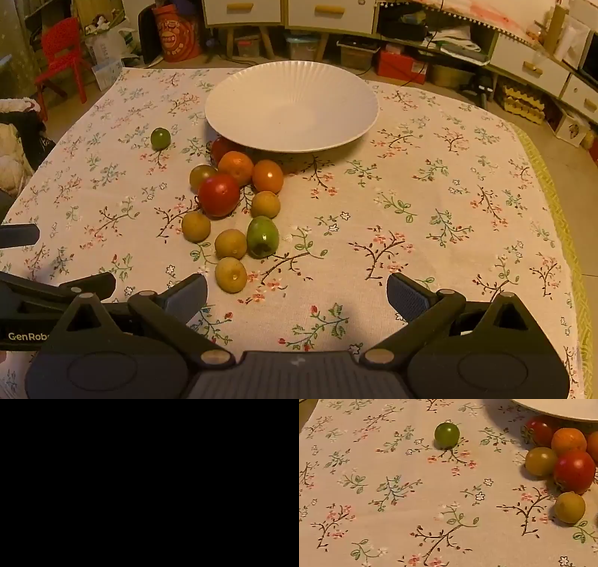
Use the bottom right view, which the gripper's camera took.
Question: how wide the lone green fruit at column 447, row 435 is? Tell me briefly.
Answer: Probably around 1.1 inches.

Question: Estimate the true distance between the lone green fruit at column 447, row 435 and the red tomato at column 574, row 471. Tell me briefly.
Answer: About 5.5 inches apart.

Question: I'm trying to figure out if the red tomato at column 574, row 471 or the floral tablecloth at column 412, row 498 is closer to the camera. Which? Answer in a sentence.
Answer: That would be the red tomato.

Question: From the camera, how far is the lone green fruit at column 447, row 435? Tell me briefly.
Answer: Around 11.5 inches.

